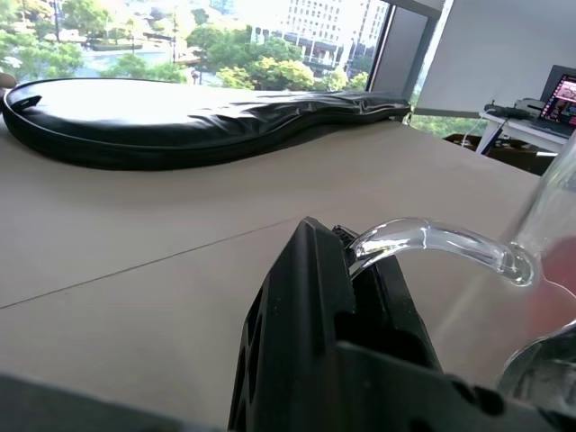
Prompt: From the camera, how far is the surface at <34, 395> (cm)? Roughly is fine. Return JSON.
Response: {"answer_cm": 11}

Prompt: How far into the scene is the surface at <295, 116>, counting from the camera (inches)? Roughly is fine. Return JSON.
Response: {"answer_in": 18}

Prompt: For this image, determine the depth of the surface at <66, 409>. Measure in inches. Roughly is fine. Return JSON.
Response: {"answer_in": 4}

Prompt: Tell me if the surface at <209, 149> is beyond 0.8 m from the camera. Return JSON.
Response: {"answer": false}

